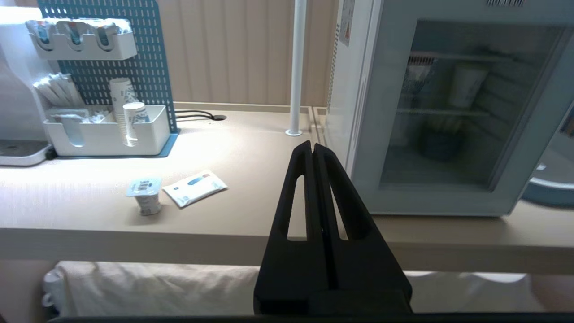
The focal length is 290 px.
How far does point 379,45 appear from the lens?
46.2 centimetres

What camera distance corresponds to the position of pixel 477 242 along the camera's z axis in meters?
0.60

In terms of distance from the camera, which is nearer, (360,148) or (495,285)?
(360,148)

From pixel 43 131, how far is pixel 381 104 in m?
0.90

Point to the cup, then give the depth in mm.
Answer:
(145, 201), 601 mm

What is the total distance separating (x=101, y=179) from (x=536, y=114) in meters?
0.95

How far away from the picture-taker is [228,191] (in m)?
0.71

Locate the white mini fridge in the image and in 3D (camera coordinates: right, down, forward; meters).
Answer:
[449,107], at (0.392, -0.141, 0.707)

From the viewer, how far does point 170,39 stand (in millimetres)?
1041

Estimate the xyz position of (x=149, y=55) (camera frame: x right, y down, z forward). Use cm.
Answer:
(-39.4, -31.4, 82.8)

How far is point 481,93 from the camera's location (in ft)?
2.23

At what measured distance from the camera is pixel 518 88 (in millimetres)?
582

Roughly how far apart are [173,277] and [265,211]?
0.43 metres

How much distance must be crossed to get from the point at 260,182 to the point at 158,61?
1.529 ft

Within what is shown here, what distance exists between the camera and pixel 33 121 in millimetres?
792

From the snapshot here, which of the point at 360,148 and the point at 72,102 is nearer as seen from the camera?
the point at 360,148

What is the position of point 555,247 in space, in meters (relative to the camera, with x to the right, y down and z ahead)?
(0.556, 0.169, 0.604)

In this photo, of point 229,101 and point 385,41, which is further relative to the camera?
point 229,101

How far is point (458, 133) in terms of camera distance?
2.399 feet
